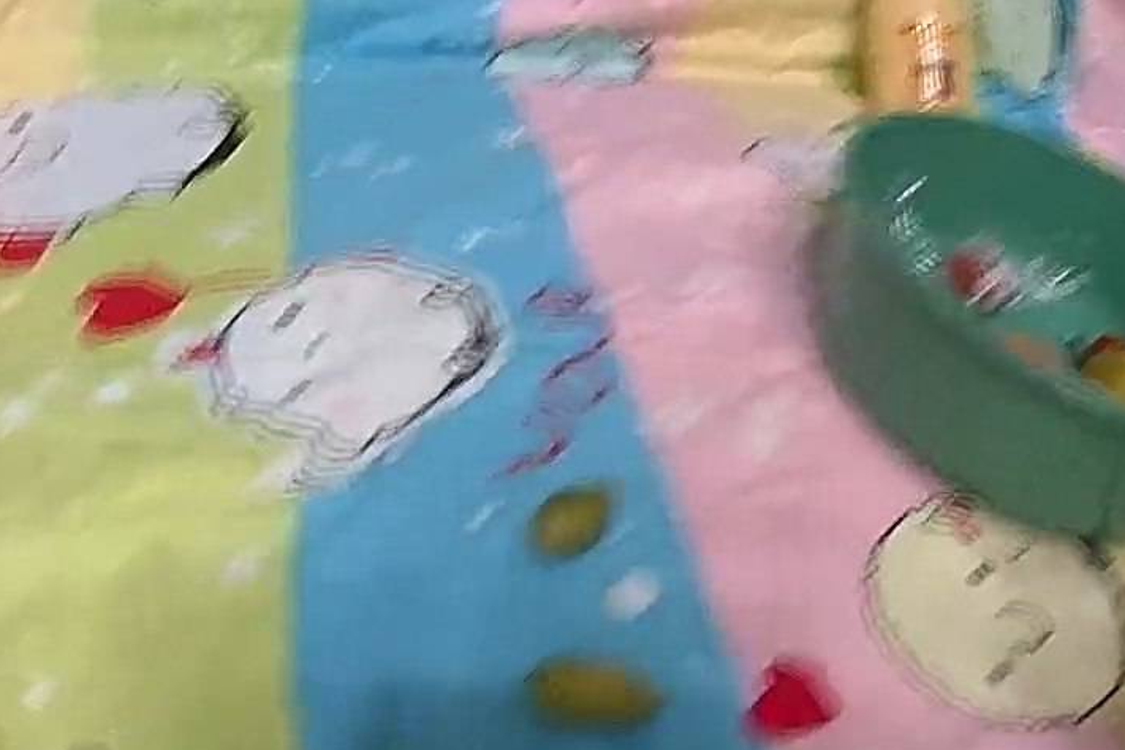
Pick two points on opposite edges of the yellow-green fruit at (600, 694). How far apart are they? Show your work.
Actual size ~ 3.5 cm
Endpoints: (526, 686), (660, 701)
Size in the image = sqrt((660 - 526)**2 + (701 - 686)**2) = 135 px
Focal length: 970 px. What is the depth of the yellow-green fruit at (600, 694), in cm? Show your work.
Depth = focal length * actual size / size in the image = 970 * 3.5 / 135 = 25.1 cm
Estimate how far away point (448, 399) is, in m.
0.32
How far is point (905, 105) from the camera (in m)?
0.55
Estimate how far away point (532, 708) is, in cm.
24.6
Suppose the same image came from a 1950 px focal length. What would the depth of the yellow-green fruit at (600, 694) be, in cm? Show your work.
Depth = focal length * actual size / size in the image = 1950 * 3.5 / 135 = 50.6 cm
